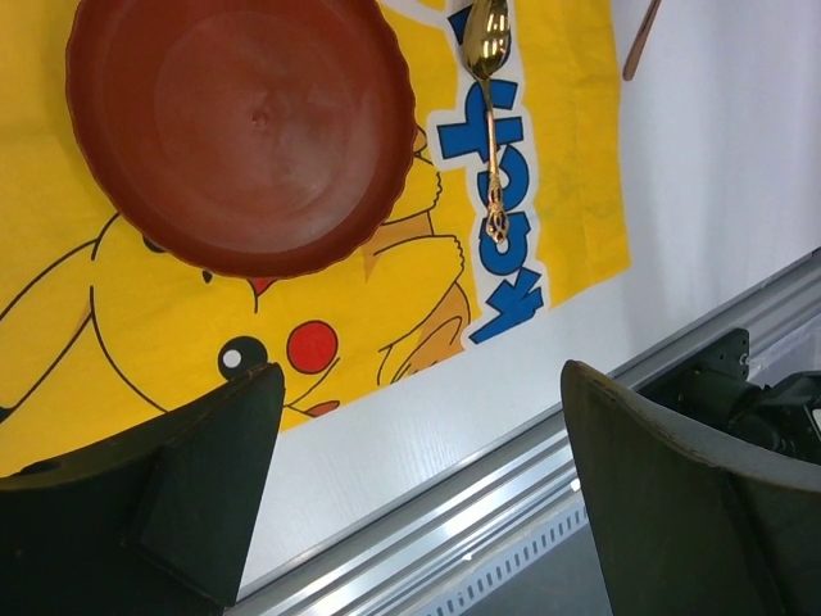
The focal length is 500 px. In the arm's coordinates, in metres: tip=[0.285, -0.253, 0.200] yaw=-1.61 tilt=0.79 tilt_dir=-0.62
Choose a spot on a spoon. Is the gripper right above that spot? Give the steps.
Spoon: pixel (485, 45)
Spot straight below the gripper: (280, 280)
Offset right in the image ≈ 0.133 m
Offset up in the image ≈ 0.140 m
Image right, in the arm's axes = (cos(yaw), sin(yaw)) = (cos(-1.61), sin(-1.61)) = (-0.039, -0.999)
Image up, in the arm's axes = (-sin(yaw), cos(yaw)) = (0.999, -0.039)
Move = offset right × image right + offset up × image up = 0.133 × (-0.039, -0.999) + 0.140 × (0.999, -0.039) = (0.135, -0.138) m
Goal = tip + move = (0.285, -0.253) + (0.135, -0.138) = (0.420, -0.391) m
Distance to move = √(0.135² + (-0.138)²) = 0.193 m
Lined up (within 0.02 m)? 0.193 ≥ 0.02, so no
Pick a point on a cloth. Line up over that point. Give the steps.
Cloth: pixel (118, 333)
Spot straight below the gripper: (280, 280)
Offset right in the image ≈ -0.089 m
Offset up in the image ≈ -0.022 m
Image right, in the arm's axes = (cos(yaw), sin(yaw)) = (cos(-1.61), sin(-1.61)) = (-0.039, -0.999)
Image up, in the arm's axes = (-sin(yaw), cos(yaw)) = (0.999, -0.039)
Move = offset right × image right + offset up × image up = -0.089 × (-0.039, -0.999) + (-0.022) × (0.999, -0.039) = (-0.019, 0.090) m
Goal = tip + move = (0.285, -0.253) + (-0.019, 0.090) = (0.266, -0.163) m
Distance to move = √((-0.019)² + 0.090²) = 0.092 m
Lined up before moving (within 0.02 m)? 0.092 ≥ 0.02, so no
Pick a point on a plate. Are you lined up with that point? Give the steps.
Plate: pixel (246, 127)
Spot straight below the gripper: (280, 280)
Offset right in the image ≈ -0.014 m
Offset up in the image ≈ 0.087 m
Image right, in the arm's axes = (cos(yaw), sin(yaw)) = (cos(-1.61), sin(-1.61)) = (-0.039, -0.999)
Image up, in the arm's axes = (-sin(yaw), cos(yaw)) = (0.999, -0.039)
Move = offset right × image right + offset up × image up = -0.014 × (-0.039, -0.999) + 0.087 × (0.999, -0.039) = (0.087, 0.011) m
Goal = tip + move = (0.285, -0.253) + (0.087, 0.011) = (0.372, -0.242) m
Distance to move = √(0.087² + 0.011²) = 0.088 m
Lined up (within 0.02 m)? 0.088 ≥ 0.02, so no
